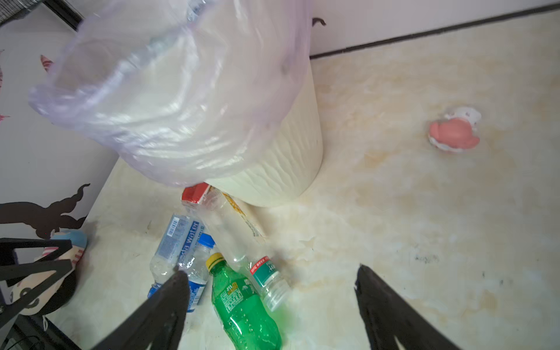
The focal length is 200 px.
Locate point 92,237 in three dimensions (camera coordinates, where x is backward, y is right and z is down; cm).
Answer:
(-55.0, -50.7, 18.2)

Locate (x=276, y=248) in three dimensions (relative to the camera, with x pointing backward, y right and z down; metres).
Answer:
(-0.346, 0.006, 0.131)

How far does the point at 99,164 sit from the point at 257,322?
0.740 m

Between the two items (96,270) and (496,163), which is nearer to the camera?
(496,163)

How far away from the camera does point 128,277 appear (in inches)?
17.42

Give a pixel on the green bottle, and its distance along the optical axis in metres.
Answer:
(242, 302), 0.281 metres

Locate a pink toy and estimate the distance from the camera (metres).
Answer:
[452, 133], 0.288 metres

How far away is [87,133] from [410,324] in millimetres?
200

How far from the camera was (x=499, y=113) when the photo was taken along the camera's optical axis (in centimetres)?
30.1

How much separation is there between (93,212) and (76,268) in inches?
5.89

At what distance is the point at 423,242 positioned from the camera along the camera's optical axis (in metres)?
0.273

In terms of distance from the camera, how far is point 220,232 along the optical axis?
1.105ft

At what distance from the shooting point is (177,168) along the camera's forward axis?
0.525 feet

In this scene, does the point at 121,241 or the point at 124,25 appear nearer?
the point at 124,25

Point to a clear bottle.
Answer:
(239,242)

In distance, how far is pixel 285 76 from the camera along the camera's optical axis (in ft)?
0.515

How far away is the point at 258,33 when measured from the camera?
124mm

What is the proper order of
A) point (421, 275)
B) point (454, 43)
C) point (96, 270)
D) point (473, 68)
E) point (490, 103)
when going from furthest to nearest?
point (96, 270) > point (454, 43) > point (473, 68) > point (490, 103) > point (421, 275)

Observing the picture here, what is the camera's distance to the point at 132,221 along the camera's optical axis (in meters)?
0.517

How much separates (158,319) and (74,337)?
60.7 cm
